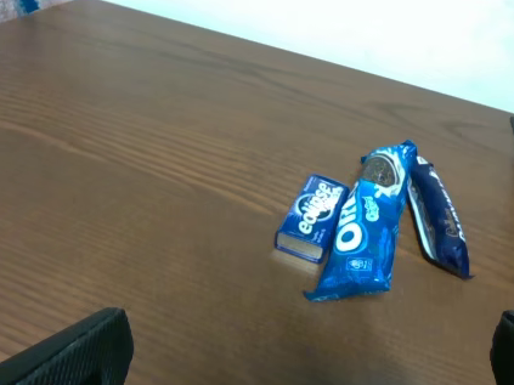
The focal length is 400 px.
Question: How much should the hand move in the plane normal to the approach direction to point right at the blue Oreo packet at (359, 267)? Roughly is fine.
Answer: Right 3 cm and down 9 cm.

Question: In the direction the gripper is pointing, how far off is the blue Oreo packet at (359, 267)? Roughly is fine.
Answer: About 14 cm.

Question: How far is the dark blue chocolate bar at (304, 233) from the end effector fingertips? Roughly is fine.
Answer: About 20 cm.

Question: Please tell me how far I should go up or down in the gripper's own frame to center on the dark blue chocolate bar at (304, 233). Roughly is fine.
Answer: Down 8 cm.

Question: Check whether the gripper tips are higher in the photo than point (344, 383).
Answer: Yes.

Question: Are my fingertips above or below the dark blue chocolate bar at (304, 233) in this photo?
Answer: Below.

